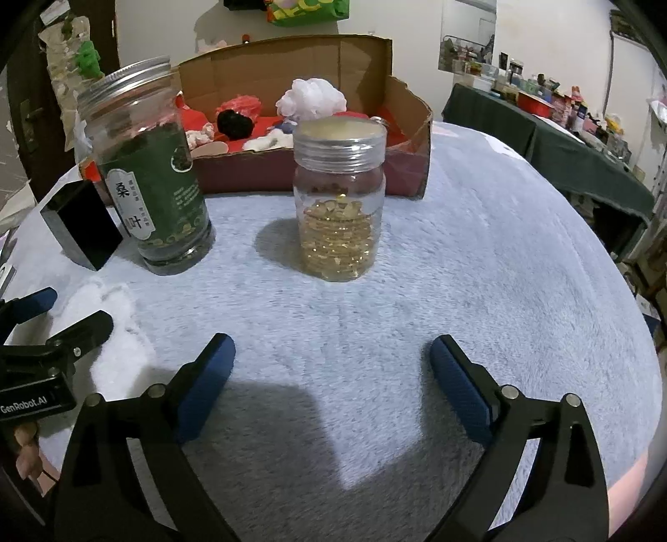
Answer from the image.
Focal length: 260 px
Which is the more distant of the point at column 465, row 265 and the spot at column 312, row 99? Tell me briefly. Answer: the spot at column 312, row 99
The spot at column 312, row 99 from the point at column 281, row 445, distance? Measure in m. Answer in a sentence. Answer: I get 0.333 m.
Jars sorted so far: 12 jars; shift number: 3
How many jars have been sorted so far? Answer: 12 jars
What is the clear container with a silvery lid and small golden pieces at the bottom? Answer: A jar
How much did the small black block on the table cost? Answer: Can't tell from the photo
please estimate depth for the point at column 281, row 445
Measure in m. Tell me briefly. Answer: 0.080 m.
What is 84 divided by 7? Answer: 84 divided by 7 is 12.
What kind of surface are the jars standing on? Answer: A table with a pale blue, fuzzy cover
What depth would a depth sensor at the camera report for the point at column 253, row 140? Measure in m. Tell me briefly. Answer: 0.238 m.
